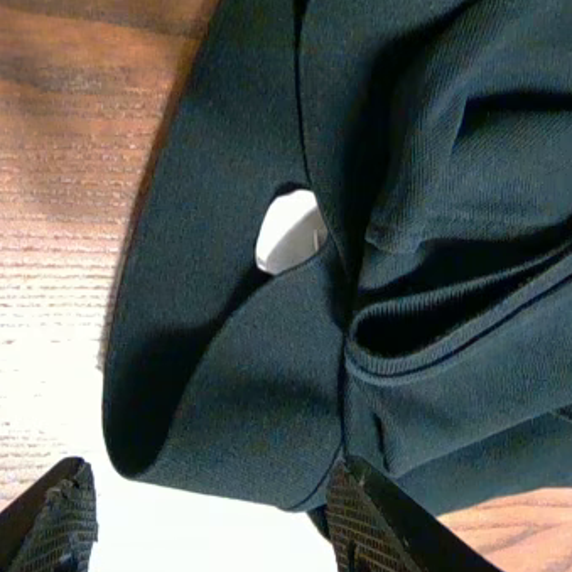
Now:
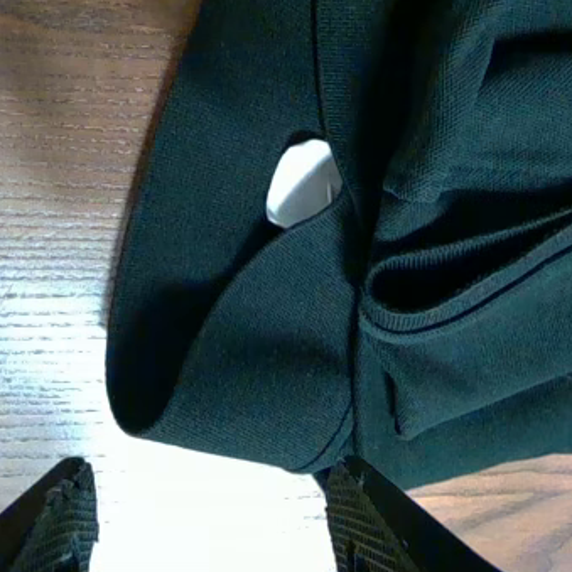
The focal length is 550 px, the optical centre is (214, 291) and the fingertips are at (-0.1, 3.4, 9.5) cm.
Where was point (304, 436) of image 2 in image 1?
[296, 475]
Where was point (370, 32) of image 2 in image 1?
[350, 92]
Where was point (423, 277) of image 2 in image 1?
[405, 324]
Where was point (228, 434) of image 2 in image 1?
[221, 476]
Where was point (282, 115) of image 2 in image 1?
[269, 168]
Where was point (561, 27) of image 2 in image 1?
[528, 89]
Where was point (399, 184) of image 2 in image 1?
[380, 236]
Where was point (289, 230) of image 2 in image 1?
[277, 277]
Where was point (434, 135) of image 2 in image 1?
[411, 190]
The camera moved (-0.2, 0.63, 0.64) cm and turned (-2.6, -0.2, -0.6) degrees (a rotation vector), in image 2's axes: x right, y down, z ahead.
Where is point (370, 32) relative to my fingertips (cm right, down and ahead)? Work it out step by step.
Same point in image 1: (350, 92)
Lens distortion: small
Without the rotation = (350, 92) rotated by (2.6, 0.2, 0.6) degrees = (357, 65)
Parallax in y = 65 - 32 = 33 px
Pixels from centre = 65 - 291 = -226 px
Depth = (focal length * move down - pixels from centre * move ahead) / parallax = (550 * 0.63 - (-226) * 0.64) / 33 = (346.5 - (-144.64)) / 33 = 491.14 / 33 = 14.9 cm
Right of the camera = (x - centre x) * depth / focal length = (370 - 214) * 14.9 / 550 = 4.2 cm
Down from the camera = (y - centre y) * depth / focal length = (32 - 291) * 14.9 / 550 = -7.0 cm
Offset = (right, down, depth) - fingertips = (4.2, -7.0, 14.9) - (-0.1, 3.4, 9.5) = (4.3, -10.4, 5.4) cm
Between the fingers? no
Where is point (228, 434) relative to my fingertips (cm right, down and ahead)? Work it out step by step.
Same point in image 1: (221, 476)
Lens distortion: small
Without the rotation = (221, 476) rotated by (2.6, 0.2, 0.6) degrees = (221, 449)
Parallax in y = 449 - 434 = 15 px
Pixels from centre = 449 - 291 = 158 px
Depth = (focal length * move down - pixels from centre * move ahead) / parallax = (550 * 0.63 - 158 * 0.64) / 15 = (346.5 - 101.12) / 15 = 245.38 / 15 = 16.4 cm
Right of the camera = (x - centre x) * depth / focal length = (228 - 214) * 16.4 / 550 = 0.4 cm
Down from the camera = (y - centre y) * depth / focal length = (434 - 291) * 16.4 / 550 = 4.3 cm
Offset = (right, down, depth) - fingertips = (0.4, 4.3, 16.4) - (-0.1, 3.4, 9.5) = (0.5, 0.9, 6.9) cm
Between the fingers? no
